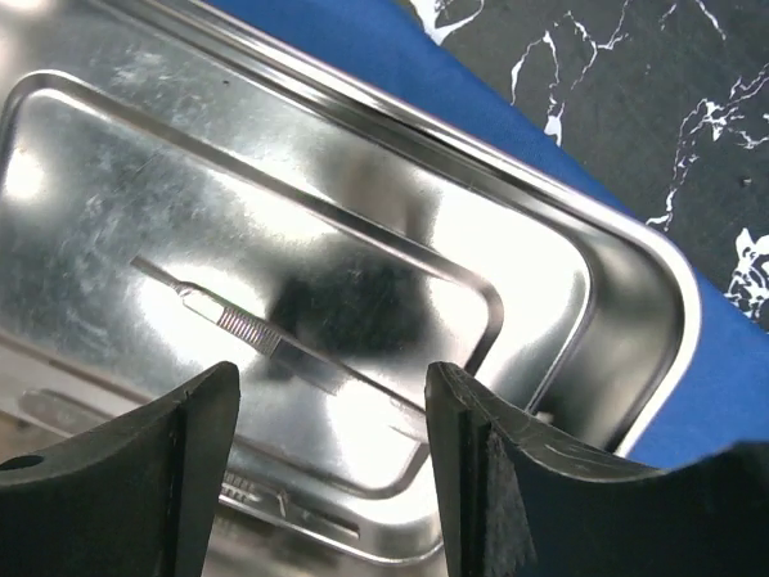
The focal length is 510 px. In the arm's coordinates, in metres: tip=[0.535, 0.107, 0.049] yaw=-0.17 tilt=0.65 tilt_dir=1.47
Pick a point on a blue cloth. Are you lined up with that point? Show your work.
Blue cloth: at (370, 39)
Where the gripper would land if lowered vertically: (336, 343)
Error right in the image ~ 0.010 m
Error up in the image ~ 0.095 m
Image right, in the arm's axes = (cos(yaw), sin(yaw)) = (cos(-0.17), sin(-0.17)) = (0.986, -0.169)
Image up, in the arm's axes = (-sin(yaw), cos(yaw)) = (0.169, 0.986)
Move = error right * image right + error up * image up = 0.010 * (0.986, -0.169) + 0.095 * (0.169, 0.986) = (0.026, 0.092) m
Goal = tip + move = (0.535, 0.107) + (0.026, 0.092) = (0.561, 0.199) m
Distance to move = sqrt(0.026**2 + 0.092**2) = 0.096 m
Lined up (within 0.02 m)? 0.096 >= 0.02, so no
